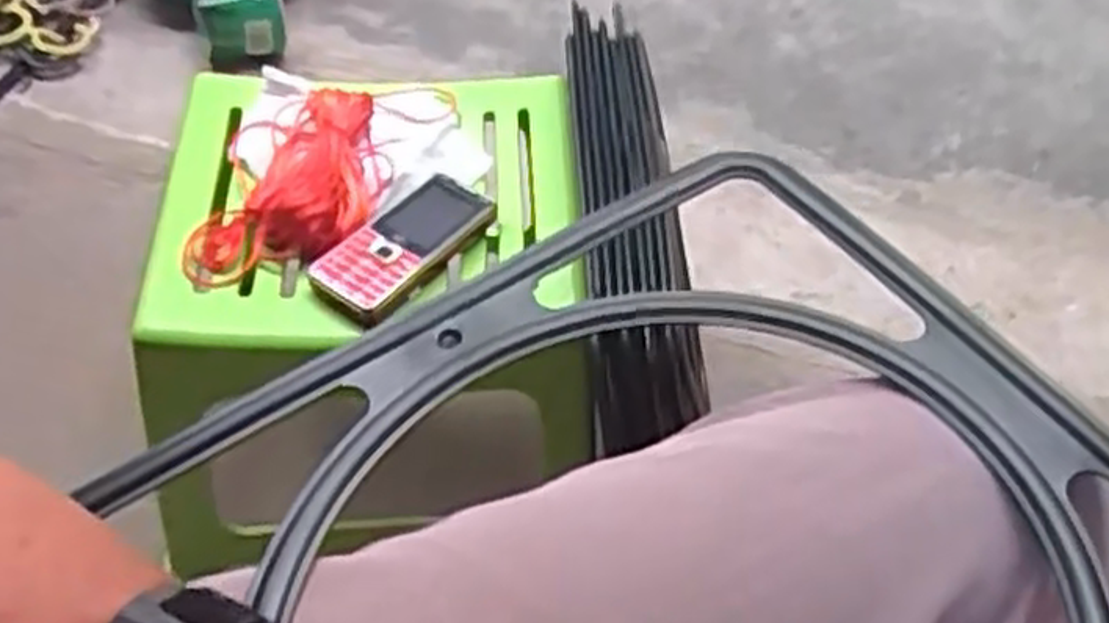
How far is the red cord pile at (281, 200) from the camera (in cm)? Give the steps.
Edges: (368, 92), (206, 289)
Physical size ≈ 17.7 cm
Size in pixels = √((368 − 206)² + (289 − 92)²) = 255 px
Focal length ≈ 1150 px
Depth = focal length × physical size ÷ size in pixels = 1150 × 17.7 ÷ 255 = 79.8 cm
